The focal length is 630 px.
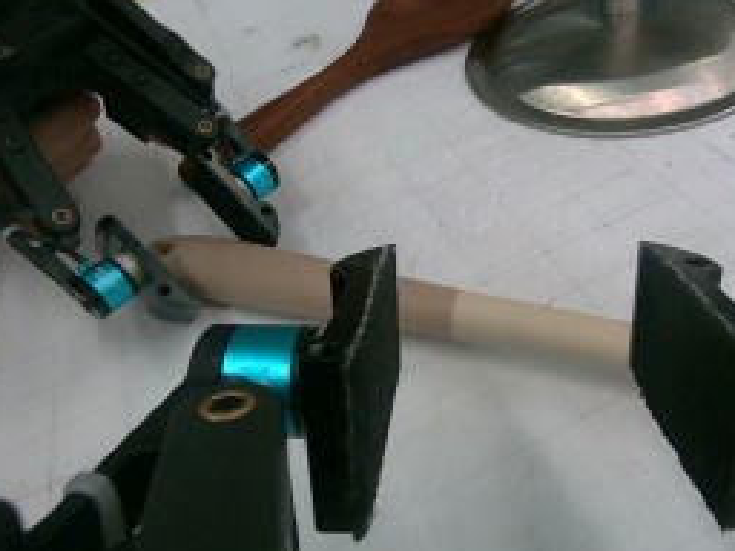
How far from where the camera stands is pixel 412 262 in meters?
0.218

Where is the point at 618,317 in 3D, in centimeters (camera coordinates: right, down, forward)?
(7.5, 1.2, 17.8)

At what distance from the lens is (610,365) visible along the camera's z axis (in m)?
0.159

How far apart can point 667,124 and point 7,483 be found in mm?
255

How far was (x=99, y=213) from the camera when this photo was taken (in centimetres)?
29.4

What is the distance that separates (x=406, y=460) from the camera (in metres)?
0.167

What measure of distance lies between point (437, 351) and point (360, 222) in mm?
72

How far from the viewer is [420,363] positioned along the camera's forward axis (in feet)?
0.614

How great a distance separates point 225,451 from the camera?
6.2 cm

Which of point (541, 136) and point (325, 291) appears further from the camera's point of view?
point (541, 136)

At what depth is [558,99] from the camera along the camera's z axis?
25.8 centimetres

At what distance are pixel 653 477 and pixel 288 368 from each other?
0.361 feet

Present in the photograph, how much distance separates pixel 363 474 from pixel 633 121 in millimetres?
210

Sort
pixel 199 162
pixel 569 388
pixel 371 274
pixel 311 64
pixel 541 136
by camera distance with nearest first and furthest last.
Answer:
pixel 371 274
pixel 569 388
pixel 199 162
pixel 541 136
pixel 311 64

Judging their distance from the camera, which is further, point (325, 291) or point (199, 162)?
point (199, 162)

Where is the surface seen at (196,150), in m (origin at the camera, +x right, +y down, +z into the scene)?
(-0.059, -0.044, 0.227)

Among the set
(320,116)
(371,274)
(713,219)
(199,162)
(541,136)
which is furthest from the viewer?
(320,116)

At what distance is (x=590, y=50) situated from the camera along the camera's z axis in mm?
273

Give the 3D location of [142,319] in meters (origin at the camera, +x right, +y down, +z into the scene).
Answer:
(-0.079, 0.016, 0.235)

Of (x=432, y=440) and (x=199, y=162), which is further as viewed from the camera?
(x=199, y=162)

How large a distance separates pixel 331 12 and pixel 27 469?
30.1cm

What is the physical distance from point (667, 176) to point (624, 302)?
0.207 ft

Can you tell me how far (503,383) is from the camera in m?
0.174
